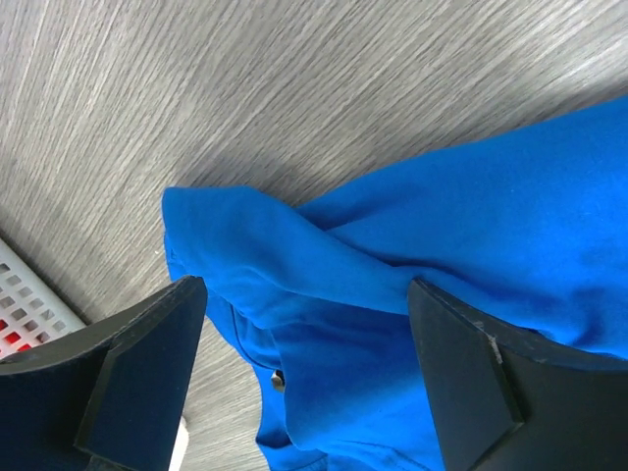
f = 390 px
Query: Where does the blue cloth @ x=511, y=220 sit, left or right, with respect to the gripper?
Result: For the blue cloth @ x=511, y=220, it's right.
